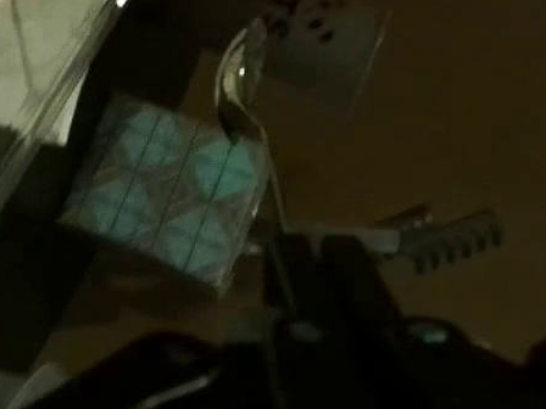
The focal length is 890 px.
Looking through the camera, the point at column 232, row 189 is about 25.2 inches away.
The distance from the camera to the point at column 171, row 106 is 35.1 inches.
The depth of the point at column 458, row 134 is 39.2 inches.
Seen from the camera, the point at column 45, row 209 lies at a depth of 23.5 inches.
From the look of it, the point at column 313, row 149 is 37.7 inches from the camera.
Along the camera's viewing axis, the point at column 541, row 351 is 5.1 inches out.
